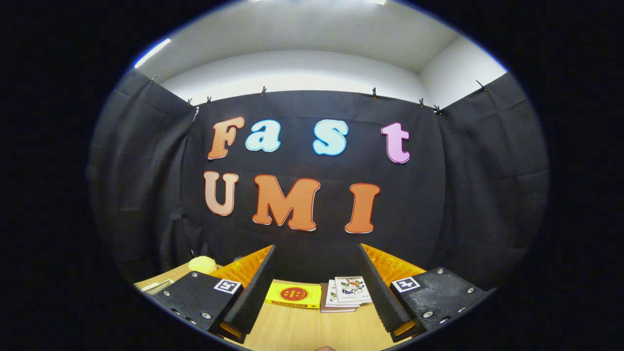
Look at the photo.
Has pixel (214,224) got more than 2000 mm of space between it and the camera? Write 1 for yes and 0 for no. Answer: 0
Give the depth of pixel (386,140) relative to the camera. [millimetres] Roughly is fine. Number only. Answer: 869
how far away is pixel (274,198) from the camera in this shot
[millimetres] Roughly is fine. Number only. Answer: 889
